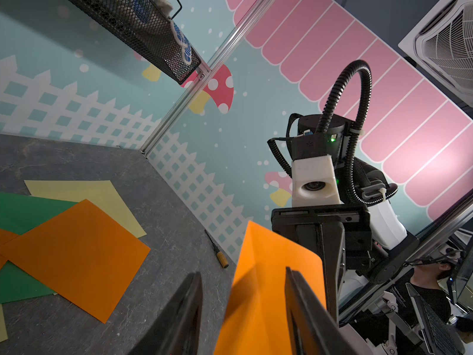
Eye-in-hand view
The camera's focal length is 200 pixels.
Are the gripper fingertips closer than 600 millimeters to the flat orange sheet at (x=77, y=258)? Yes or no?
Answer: yes
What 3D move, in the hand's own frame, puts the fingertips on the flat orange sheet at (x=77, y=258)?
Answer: left: 301 millimeters, down: 209 millimeters and forward: 196 millimeters
